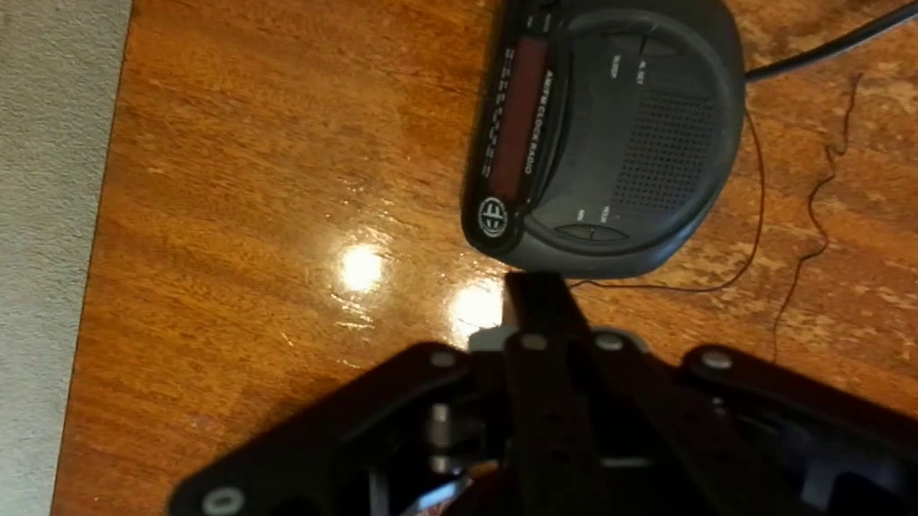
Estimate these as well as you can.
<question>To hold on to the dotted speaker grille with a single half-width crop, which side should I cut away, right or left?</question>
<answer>left</answer>
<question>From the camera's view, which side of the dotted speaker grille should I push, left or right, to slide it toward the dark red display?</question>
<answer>right</answer>
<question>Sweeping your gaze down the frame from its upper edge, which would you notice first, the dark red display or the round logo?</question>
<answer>the dark red display</answer>
